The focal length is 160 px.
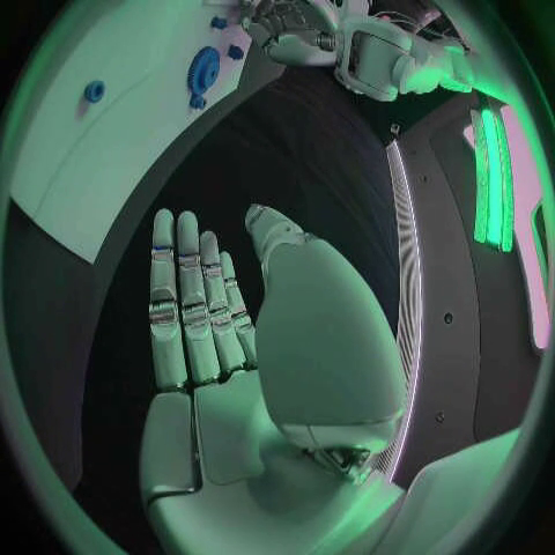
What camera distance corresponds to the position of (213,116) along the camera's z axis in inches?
10.18

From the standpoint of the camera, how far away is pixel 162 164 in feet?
0.643

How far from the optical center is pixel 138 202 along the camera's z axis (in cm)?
18.0

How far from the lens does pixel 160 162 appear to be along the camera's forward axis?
0.608 feet

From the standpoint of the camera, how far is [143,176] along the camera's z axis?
162 millimetres
